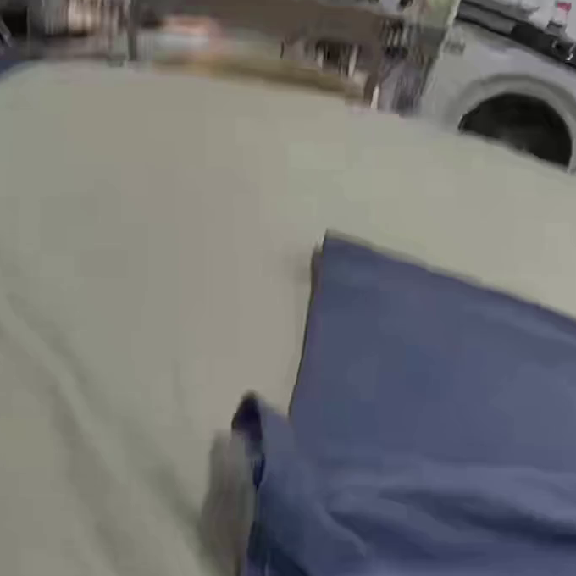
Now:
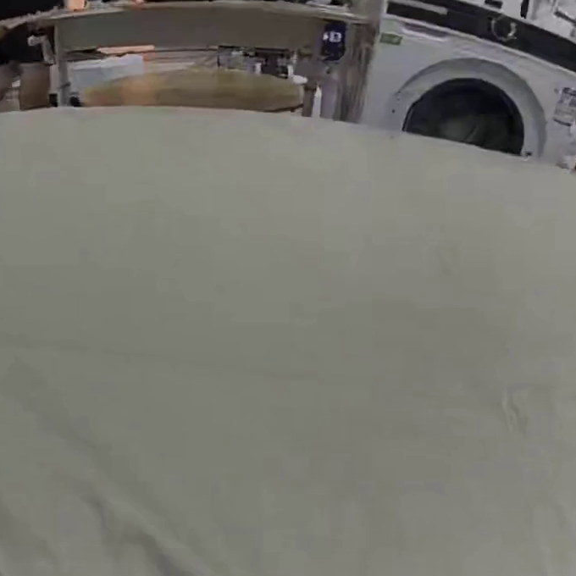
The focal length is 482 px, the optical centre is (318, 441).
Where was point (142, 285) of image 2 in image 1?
[215, 215]
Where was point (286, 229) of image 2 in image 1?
[349, 193]
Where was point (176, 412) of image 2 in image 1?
[244, 317]
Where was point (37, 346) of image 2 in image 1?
[113, 248]
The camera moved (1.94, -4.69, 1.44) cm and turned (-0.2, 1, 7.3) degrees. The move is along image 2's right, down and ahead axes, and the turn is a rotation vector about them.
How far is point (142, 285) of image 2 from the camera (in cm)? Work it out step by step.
Same point in image 1: (215, 215)
Lens distortion: too large to triangulate
Depth ≈ 30.2 cm
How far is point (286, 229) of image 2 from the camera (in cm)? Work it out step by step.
Same point in image 1: (349, 193)
Lens distortion: too large to triangulate
Depth ≈ 38.1 cm
